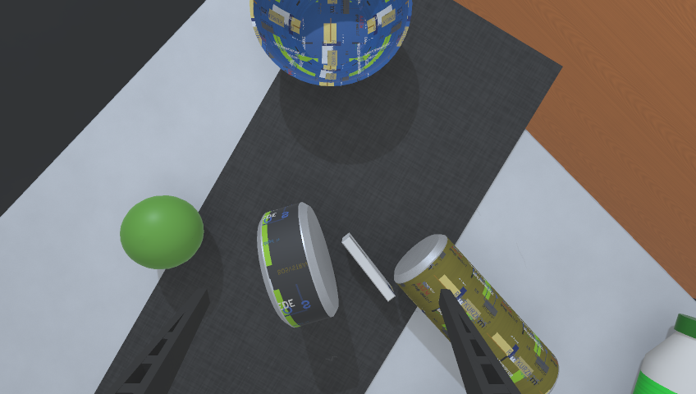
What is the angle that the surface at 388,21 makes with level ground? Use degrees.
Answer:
56 deg
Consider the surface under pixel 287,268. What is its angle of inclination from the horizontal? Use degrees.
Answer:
9 deg
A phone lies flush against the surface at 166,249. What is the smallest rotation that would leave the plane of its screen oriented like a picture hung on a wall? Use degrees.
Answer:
53 deg
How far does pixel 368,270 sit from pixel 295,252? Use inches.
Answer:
3.1 inches
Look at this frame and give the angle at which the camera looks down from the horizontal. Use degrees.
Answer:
88 deg
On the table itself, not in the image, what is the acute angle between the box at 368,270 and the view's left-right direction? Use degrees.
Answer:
52 deg
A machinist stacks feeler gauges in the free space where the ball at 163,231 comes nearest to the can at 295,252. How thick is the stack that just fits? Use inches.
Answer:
2.1 inches
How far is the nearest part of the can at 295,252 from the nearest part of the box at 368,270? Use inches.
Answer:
0.6 inches
